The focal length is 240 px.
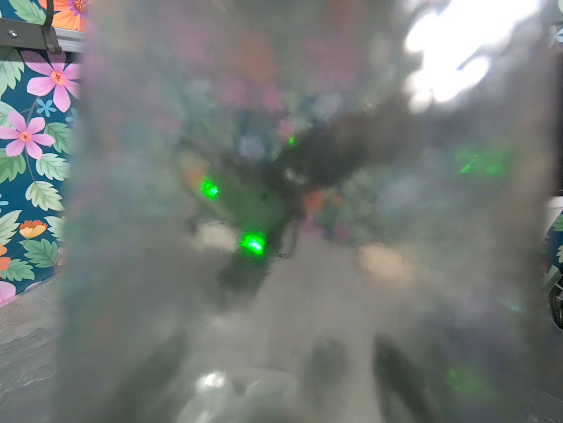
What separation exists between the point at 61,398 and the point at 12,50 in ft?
1.595

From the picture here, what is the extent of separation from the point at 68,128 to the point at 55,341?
0.364 metres

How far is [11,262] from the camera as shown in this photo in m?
0.445

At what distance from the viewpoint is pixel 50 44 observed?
1.220ft

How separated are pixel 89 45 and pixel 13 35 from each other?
13.1cm

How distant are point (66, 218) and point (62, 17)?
32.1 centimetres

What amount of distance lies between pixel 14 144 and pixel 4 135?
1.8 centimetres

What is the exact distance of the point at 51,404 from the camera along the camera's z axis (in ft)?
1.031

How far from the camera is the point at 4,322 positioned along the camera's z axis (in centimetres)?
39.4

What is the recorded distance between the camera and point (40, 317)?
41.1 cm

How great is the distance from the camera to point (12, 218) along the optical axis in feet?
1.405

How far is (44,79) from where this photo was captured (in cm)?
41.2

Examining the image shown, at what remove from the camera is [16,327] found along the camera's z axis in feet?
1.284

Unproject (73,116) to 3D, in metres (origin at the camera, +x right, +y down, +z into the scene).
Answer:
(-0.409, -0.175, 0.464)

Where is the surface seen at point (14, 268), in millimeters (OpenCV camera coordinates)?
(-512, 101, 451)

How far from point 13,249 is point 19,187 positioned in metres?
0.113

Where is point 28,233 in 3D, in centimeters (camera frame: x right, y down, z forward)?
(-49.0, 4.0, 45.6)

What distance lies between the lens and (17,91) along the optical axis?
0.389 metres
